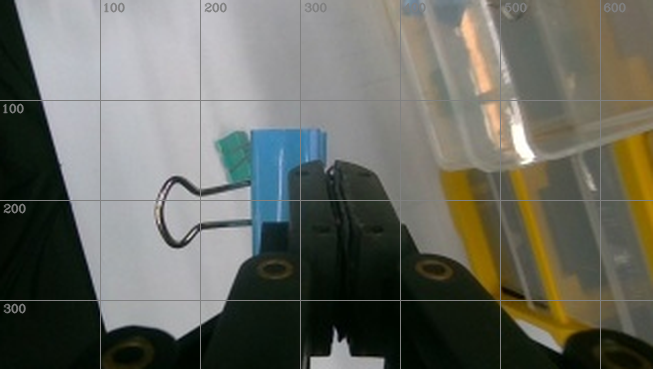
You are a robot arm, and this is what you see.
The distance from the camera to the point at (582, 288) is 0.284 m.
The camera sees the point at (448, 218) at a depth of 0.429 m.
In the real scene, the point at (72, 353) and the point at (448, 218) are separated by 0.399 m, point to point.
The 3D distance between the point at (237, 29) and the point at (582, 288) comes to 0.340 m.
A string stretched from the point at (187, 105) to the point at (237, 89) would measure 0.047 m.
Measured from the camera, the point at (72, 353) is 0.434 m away.
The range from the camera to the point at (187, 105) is 0.399 m.
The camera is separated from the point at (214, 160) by 0.401 m.
